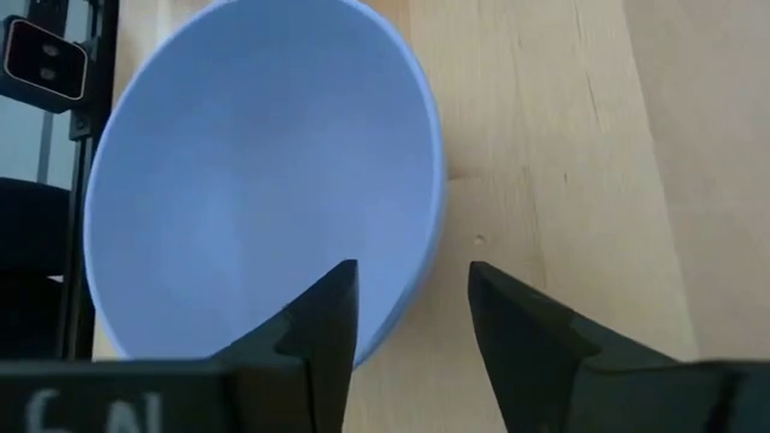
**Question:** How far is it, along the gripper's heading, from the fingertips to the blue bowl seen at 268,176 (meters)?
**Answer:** Roughly 0.095 m.

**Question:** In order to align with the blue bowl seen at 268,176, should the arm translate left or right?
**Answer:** Left.

